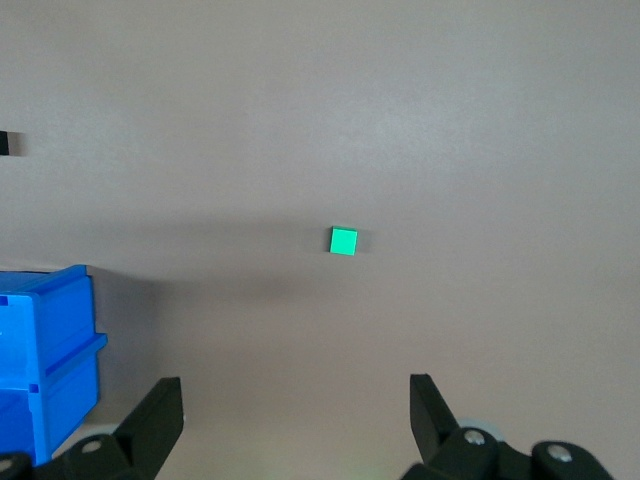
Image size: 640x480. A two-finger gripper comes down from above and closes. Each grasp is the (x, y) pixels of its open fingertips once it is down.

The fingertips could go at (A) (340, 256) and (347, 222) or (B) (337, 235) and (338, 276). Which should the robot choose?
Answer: A

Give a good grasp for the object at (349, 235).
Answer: [[324, 237], [362, 241]]

